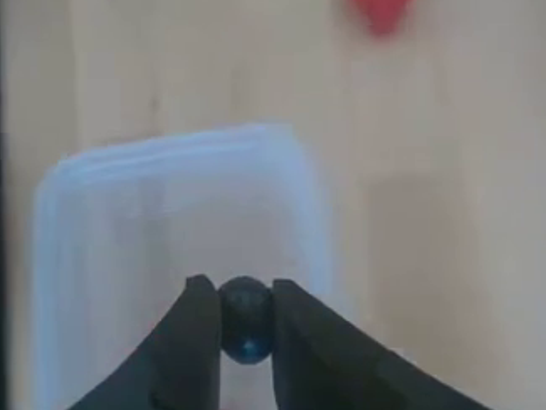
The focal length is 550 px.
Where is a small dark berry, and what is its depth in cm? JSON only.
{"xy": [246, 330], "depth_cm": 10.4}
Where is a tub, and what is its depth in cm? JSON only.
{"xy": [168, 254], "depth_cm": 27.0}
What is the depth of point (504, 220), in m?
0.233
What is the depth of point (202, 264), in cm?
26.4
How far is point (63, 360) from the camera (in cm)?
27.6
